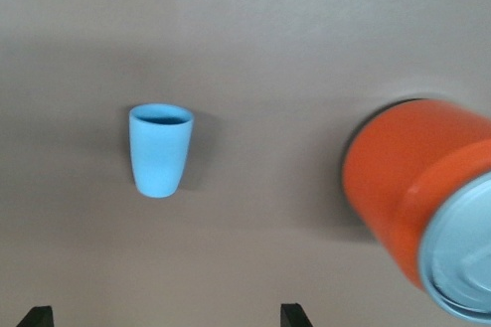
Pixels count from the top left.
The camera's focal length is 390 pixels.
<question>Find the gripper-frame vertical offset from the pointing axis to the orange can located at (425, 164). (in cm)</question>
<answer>4.2 up</answer>
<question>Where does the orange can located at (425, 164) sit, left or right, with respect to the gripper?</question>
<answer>right</answer>
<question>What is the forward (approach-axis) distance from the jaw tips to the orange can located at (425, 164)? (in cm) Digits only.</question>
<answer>19.9</answer>
